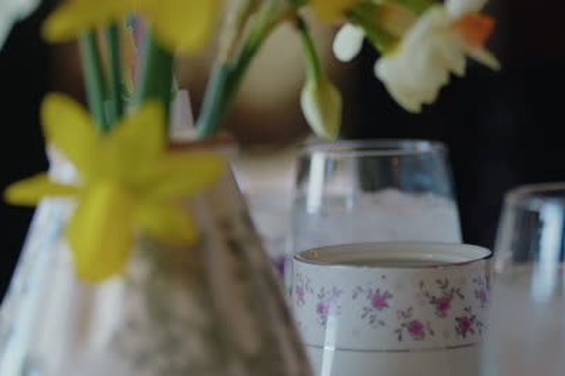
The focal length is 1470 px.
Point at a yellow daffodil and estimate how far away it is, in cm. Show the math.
Position in the image: (116, 183)
Endpoints: (44, 134), (196, 231)
Apparent size = sqrt((196 - 44)**2 + (231 - 134)**2) = 180 px
Real size ~ 6.0 cm
Depth = focal length * real size / apparent size = 1470 * 6.0 / 180 = 49.0 cm
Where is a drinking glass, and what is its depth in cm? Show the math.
Position in the image: (373, 194)
Endpoints: (294, 200), (452, 188)
Apparent size = sqrt((452 - 294)**2 + (200 - 188)**2) = 158 px
Real size ~ 8.3 cm
Depth = focal length * real size / apparent size = 1470 * 8.3 / 158 = 77.2 cm
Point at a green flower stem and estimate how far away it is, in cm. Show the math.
Position in the image: (228, 81)
Endpoints: (199, 137), (270, 19)
Apparent size = sqrt((270 - 199)**2 + (137 - 19)**2) = 138 px
Real size ~ 5.0 cm
Depth = focal length * real size / apparent size = 1470 * 5.0 / 138 = 53.3 cm
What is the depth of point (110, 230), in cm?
48.9
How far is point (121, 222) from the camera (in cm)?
49.0
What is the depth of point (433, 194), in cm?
77.1
